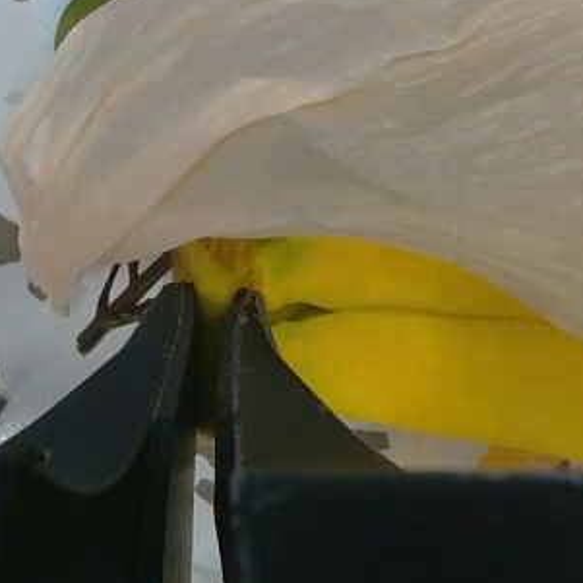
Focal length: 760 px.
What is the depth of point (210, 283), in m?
0.144
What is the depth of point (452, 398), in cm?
19.7
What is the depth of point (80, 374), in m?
0.272
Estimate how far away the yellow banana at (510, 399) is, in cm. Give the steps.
True span ≈ 3.7 cm
Edge pixels: (499, 448), (532, 313)
Apparent span = √((532 - 499)² + (448 - 313)²) = 139 px
Depth = focal length × true span / apparent span = 760 × 3.7 / 139 = 20.2 cm
